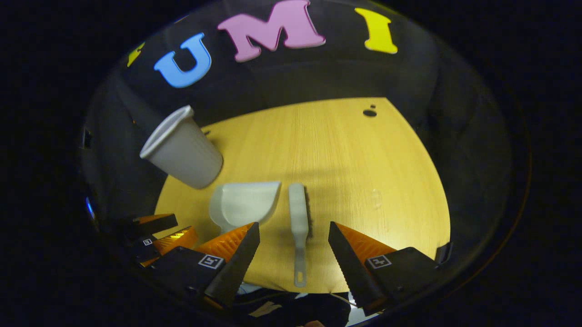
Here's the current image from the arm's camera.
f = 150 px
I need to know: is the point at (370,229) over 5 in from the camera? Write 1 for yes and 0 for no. 1
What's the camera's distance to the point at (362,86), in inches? Along the camera's viewing axis, the point at (362,86) is 14.9 in out.
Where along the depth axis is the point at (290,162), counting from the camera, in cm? Measured from the camera, the point at (290,162) is 34.0 cm away.
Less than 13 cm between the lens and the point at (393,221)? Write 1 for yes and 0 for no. 0
